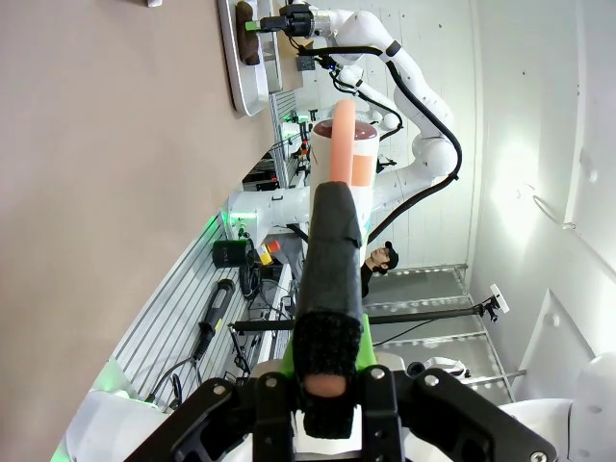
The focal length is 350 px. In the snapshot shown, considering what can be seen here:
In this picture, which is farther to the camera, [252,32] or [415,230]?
[415,230]

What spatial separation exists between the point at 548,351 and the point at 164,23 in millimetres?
3657

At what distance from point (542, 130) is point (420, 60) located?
177.8 centimetres

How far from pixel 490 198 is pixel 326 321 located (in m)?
4.386

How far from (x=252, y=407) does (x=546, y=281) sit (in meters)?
3.453

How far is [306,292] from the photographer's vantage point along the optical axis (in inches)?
3.88

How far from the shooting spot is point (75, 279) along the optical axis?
25.7 cm

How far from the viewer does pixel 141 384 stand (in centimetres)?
52.8

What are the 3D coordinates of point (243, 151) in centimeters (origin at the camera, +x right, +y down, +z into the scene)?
(-16.8, -22.9, 78.2)

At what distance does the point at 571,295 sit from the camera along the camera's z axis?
7.746ft

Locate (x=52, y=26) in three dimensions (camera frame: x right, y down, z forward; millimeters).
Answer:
(-233, -198, 195)

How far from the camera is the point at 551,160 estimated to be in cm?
246.3

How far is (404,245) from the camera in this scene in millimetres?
4726

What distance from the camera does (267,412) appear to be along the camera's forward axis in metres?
0.090

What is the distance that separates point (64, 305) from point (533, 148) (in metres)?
3.507

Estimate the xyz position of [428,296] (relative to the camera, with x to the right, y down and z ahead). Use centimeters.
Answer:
(158.6, 66.5, 462.3)

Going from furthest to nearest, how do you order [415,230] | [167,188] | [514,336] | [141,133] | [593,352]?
[415,230] → [514,336] → [593,352] → [167,188] → [141,133]

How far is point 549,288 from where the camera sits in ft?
8.915

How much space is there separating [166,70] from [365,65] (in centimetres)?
394.2

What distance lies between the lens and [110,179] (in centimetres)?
31.1

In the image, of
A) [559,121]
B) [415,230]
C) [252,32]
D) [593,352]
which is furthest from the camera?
[415,230]

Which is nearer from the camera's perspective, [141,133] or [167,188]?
[141,133]

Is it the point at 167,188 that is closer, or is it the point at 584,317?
the point at 167,188
